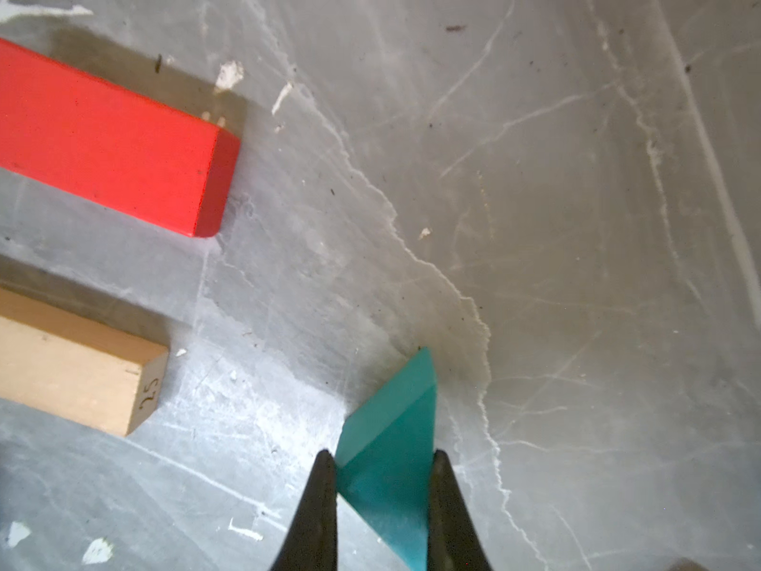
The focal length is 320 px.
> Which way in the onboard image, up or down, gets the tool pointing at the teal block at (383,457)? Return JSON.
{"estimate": "up"}
